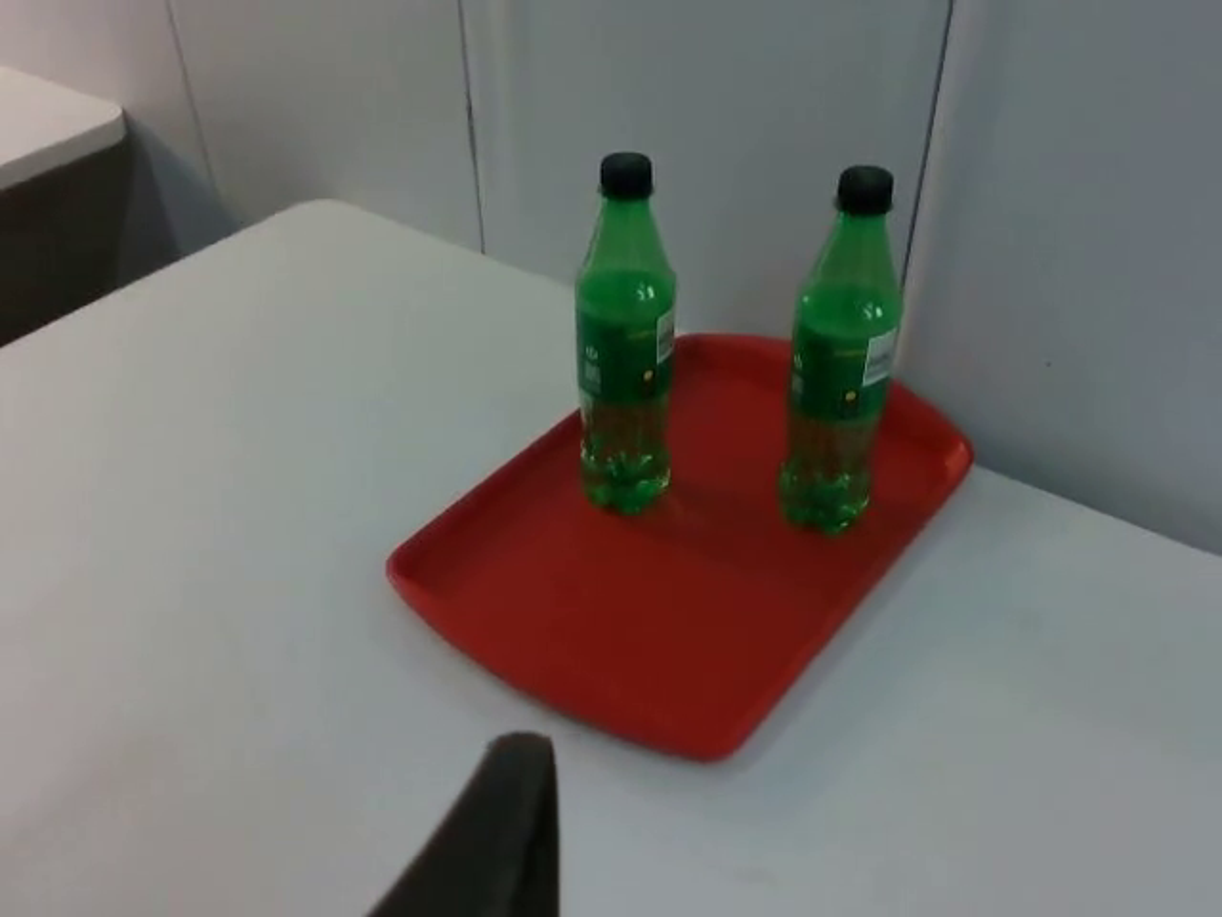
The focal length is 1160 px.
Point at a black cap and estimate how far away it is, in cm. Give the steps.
Position in the image: (867, 186)
Endpoints: (839, 191), (892, 191)
Size in pixels = 892 - 839 = 53 px
Real size ≈ 2.9 cm
Distance from the camera = focal length * real size / size in pixels = 1160 * 2.9 / 53 = 63.5 cm
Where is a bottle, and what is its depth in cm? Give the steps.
Position in the image: (625, 281)
Endpoints: (577, 333), (673, 333)
Size in pixels = 673 - 577 = 96 px
Real size ≈ 5.8 cm
Distance from the camera = focal length * real size / size in pixels = 1160 * 5.8 / 96 = 70.1 cm
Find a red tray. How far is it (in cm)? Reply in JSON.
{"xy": [663, 625], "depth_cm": 70.4}
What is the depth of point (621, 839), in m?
0.594
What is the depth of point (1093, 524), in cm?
77.5
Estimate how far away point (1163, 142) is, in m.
0.647
